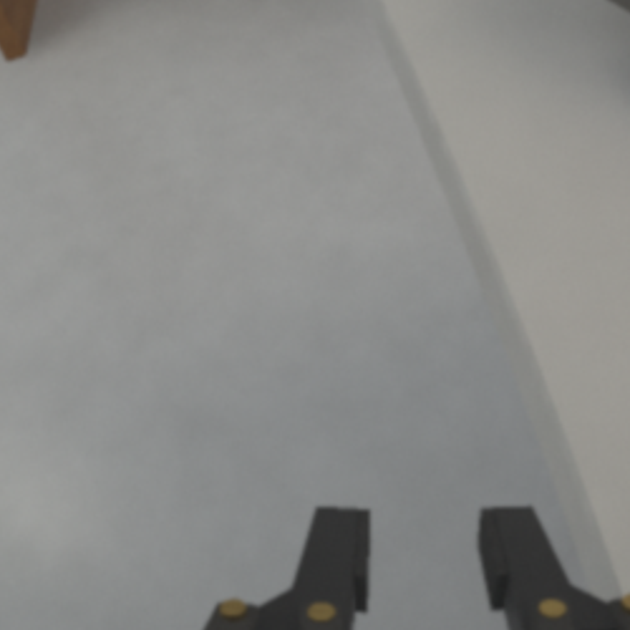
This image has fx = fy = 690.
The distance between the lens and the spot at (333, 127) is 1092 millimetres.
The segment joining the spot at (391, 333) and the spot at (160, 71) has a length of 704 millimetres.
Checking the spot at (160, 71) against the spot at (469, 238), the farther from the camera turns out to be the spot at (160, 71).
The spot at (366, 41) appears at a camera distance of 1187 millimetres.
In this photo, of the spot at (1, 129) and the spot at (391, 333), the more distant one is the spot at (1, 129).
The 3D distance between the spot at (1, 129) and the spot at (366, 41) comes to 723 millimetres.
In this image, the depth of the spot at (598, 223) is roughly 237 millimetres.
